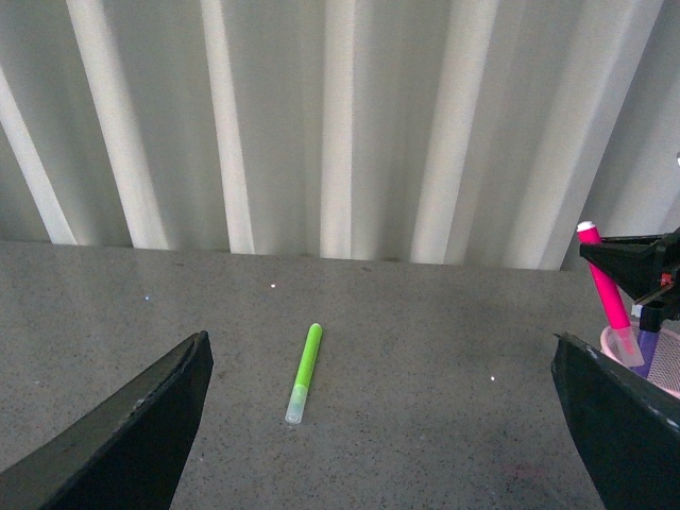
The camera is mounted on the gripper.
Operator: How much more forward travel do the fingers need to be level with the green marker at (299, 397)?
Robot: approximately 0.226 metres
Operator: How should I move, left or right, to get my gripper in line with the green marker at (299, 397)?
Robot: left
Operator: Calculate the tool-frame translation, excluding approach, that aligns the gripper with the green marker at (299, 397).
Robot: 0.050 metres left, then 0.266 metres down
